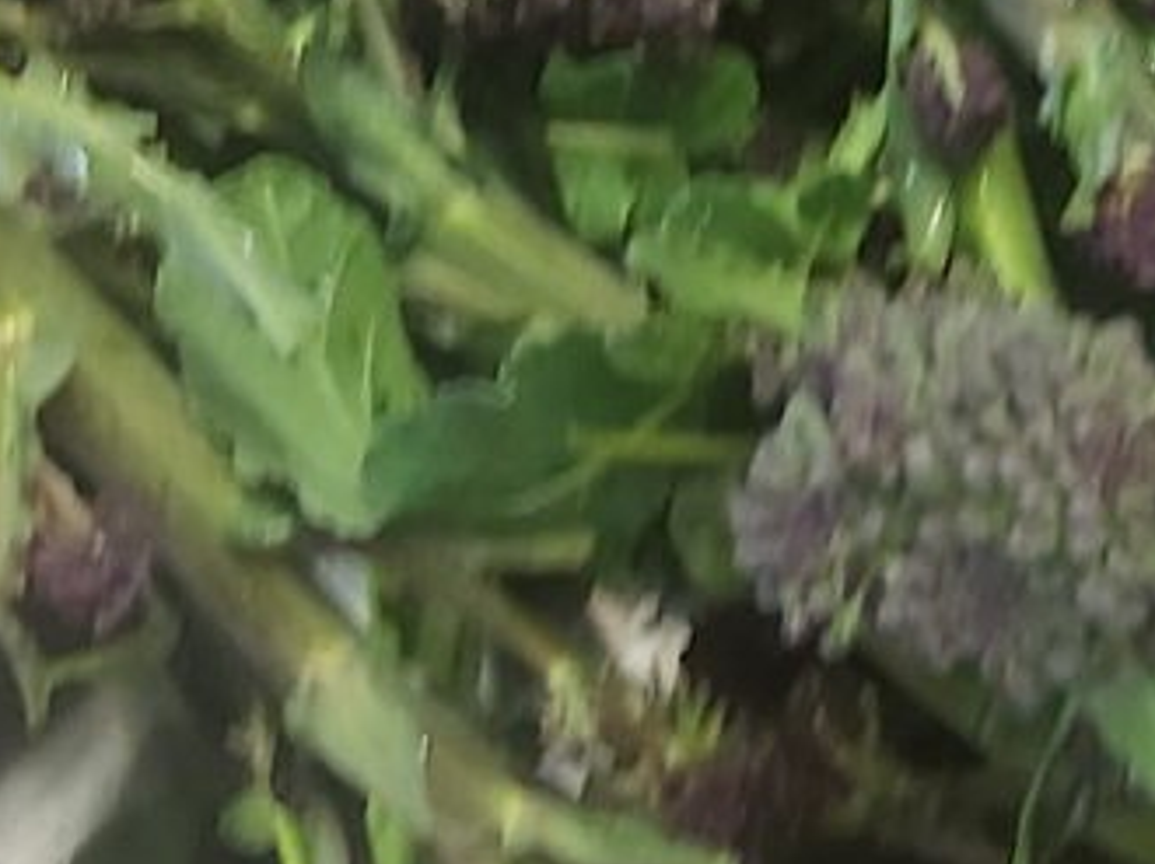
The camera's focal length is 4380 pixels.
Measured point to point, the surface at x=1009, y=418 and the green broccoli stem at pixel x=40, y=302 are 8 cm apart.
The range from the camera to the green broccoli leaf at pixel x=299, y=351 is 32 cm.
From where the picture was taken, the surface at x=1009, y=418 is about 30 cm away.
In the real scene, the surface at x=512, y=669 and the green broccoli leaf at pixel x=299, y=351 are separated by 3 cm, point to point.
